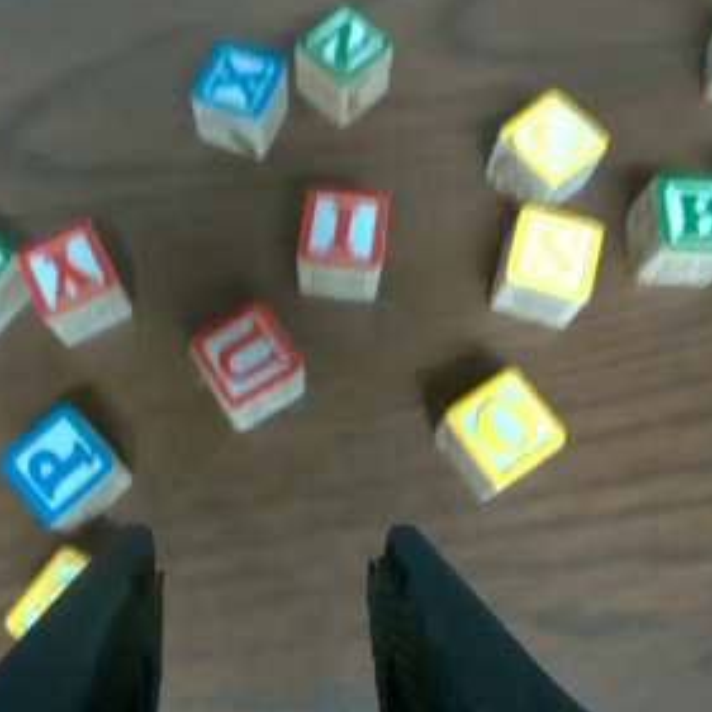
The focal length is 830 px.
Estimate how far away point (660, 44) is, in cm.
35.8
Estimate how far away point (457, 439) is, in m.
0.275
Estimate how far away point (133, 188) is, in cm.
34.6
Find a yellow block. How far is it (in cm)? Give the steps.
Position in the image: (502, 424)
Edges: (478, 387), (534, 465)
Apparent size = sqrt((534 - 478)**2 + (465 - 387)**2) = 96 px
True size ~ 3.0 cm
Distance from the camera = focal length * true size / apparent size = 830 * 3.0 / 96 = 25.9 cm
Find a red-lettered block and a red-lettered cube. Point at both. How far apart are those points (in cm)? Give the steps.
Red-lettered block: at (244, 356), depth ~ 28.5 cm
Red-lettered cube: at (82, 302), depth ~ 29.7 cm
Offset in the image plane ~ 6.1 cm
Depth offset = 29.7 - 28.5 = 1.2 cm
Distance = sqrt(offset in the image plane**2 + depth offset**2) = sqrt(6.1**2 + 1.2**2) = 6.2 cm
